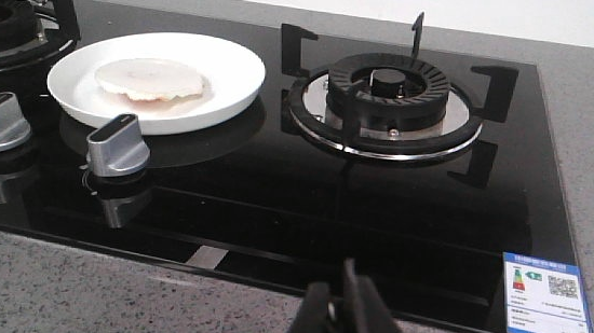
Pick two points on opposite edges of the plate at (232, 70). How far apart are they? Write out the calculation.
True span ≈ 17.8 cm
Opposite edges: (48, 83), (261, 83)
Apparent span = 261 − 48 = 213 px
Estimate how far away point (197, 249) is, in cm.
32.8
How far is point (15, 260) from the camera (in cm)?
31.6
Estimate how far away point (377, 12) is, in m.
0.730
